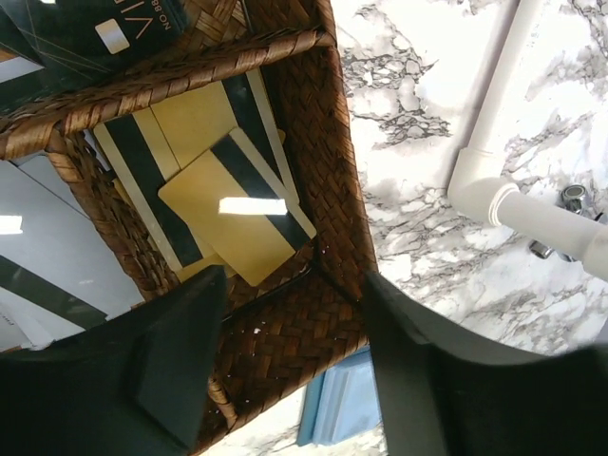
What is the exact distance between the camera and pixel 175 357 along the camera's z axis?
95mm

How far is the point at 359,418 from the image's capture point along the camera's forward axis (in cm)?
35.2

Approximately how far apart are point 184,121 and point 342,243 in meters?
0.102

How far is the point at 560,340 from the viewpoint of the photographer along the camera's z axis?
22.89 inches

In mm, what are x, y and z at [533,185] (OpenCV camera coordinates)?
(226, -47, 367)

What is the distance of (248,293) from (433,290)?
195 mm

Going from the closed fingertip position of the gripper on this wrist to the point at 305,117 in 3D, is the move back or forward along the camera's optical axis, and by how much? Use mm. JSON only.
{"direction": "forward", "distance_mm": 24}

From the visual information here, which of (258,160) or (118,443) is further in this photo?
(258,160)

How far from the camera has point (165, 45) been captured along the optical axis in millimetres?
161

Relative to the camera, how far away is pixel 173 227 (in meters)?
0.197

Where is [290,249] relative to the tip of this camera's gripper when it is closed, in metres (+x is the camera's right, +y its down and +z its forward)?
(-0.004, -0.008, 0.086)

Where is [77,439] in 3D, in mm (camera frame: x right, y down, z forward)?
(-37, 34, 60)

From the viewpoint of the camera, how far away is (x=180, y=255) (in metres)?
0.206

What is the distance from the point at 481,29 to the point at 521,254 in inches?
10.02

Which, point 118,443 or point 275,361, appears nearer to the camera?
point 118,443

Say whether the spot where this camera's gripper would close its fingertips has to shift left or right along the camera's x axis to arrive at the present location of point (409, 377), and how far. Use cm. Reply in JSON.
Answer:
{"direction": "right", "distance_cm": 2.9}

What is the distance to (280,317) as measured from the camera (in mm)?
230

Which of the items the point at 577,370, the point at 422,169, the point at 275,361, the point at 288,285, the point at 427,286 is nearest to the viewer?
the point at 577,370

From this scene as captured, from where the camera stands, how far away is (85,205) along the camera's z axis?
10.9cm

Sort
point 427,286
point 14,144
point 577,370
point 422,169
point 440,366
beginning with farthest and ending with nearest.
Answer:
point 427,286 → point 422,169 → point 14,144 → point 440,366 → point 577,370

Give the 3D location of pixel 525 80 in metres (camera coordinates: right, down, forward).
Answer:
(0.156, -0.109, 0.262)

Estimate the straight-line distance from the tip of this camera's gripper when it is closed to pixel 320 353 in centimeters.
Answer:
7.1

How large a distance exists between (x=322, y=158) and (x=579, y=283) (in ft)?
1.745

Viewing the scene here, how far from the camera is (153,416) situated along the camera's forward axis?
82 mm

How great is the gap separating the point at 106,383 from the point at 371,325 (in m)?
0.085

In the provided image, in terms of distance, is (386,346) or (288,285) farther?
(288,285)

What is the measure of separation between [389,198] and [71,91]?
0.207 meters
